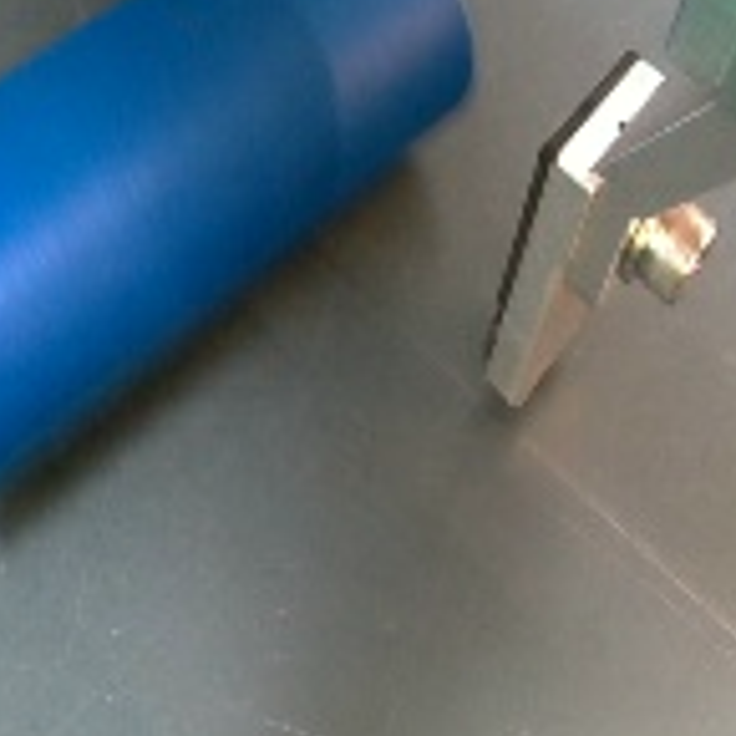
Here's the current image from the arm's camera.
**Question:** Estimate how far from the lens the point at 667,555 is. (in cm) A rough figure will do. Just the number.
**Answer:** 13

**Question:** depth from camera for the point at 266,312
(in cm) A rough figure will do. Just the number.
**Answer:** 14

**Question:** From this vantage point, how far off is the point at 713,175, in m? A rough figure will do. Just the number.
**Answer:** 0.11

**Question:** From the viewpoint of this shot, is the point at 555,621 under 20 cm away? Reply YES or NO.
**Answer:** YES

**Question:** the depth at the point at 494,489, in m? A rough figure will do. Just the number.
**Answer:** 0.13

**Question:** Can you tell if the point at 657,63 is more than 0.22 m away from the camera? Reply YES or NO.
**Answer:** NO

